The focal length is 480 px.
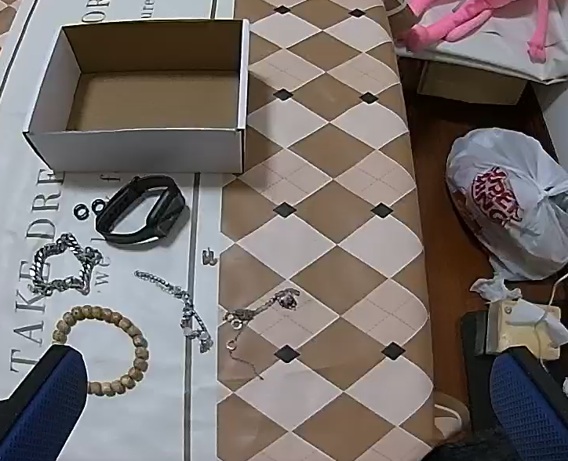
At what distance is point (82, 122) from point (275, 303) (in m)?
0.251

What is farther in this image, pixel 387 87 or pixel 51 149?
pixel 387 87

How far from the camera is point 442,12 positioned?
85.1 centimetres

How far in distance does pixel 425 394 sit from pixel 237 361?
6.02 inches

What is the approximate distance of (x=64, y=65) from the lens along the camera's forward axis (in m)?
0.404

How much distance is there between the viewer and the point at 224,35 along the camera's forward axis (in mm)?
416

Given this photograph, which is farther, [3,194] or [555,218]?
[555,218]

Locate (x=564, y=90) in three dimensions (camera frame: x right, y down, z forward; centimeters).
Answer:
(56.7, -27.8, 83.0)

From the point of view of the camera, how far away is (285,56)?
473 mm

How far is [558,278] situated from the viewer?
2.787 feet

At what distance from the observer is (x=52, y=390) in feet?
0.297

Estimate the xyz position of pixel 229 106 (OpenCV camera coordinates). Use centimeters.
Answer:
(-5.2, -11.7, 44.4)

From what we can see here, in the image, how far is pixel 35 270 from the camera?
374mm

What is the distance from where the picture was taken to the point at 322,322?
37.9 cm

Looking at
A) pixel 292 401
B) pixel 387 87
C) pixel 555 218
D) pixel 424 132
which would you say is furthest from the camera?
pixel 424 132

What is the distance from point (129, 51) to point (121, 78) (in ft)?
0.108

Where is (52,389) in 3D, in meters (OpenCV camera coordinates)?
(-0.049, 0.034, 0.091)

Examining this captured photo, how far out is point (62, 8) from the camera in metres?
0.487

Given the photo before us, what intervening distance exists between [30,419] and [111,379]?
11.65 inches

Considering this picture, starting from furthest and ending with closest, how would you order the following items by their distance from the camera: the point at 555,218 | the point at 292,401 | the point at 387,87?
the point at 555,218, the point at 387,87, the point at 292,401

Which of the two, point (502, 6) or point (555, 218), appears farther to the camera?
point (502, 6)

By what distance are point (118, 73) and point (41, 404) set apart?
0.431m

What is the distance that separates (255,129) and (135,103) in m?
0.121
